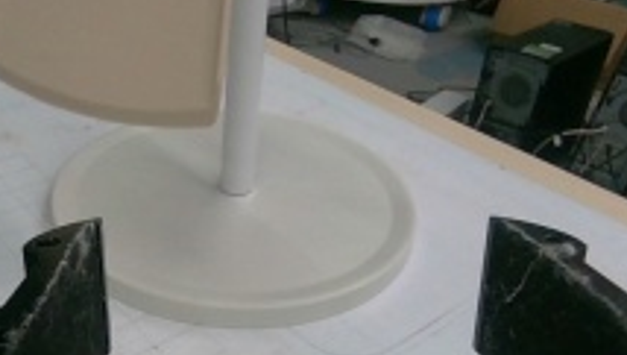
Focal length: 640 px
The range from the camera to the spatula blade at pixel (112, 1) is 8.2 in.
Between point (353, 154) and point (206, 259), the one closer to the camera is point (206, 259).
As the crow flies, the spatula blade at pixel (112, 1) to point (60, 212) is 6.2 in.
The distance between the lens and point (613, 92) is 65.5 in.
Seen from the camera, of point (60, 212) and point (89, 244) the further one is point (60, 212).
